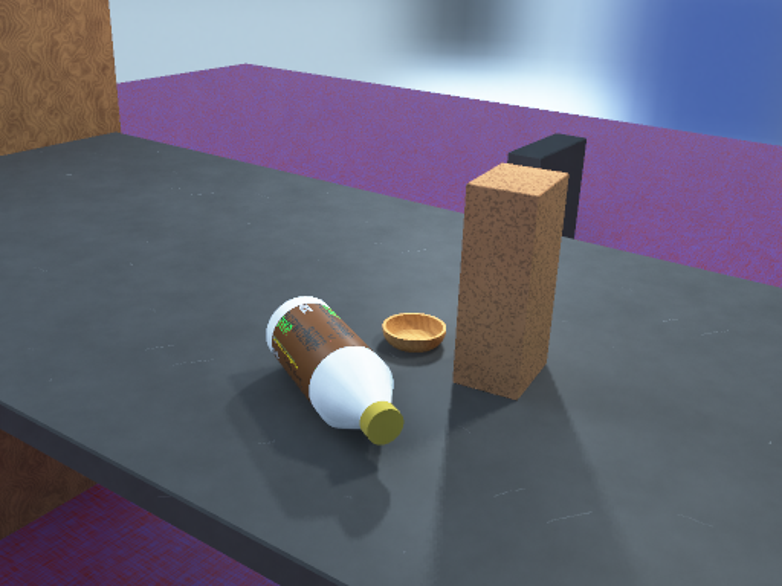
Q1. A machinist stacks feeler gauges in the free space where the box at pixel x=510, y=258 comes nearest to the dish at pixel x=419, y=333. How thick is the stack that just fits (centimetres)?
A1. About 3.5 centimeters.

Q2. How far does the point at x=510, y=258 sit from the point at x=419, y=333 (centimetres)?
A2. About 18.0 centimeters.

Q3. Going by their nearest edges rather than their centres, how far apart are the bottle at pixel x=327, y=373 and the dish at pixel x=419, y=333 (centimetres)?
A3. About 5.3 centimeters.

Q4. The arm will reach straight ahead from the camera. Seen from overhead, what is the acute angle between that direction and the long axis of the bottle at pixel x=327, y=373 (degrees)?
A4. About 27 degrees.

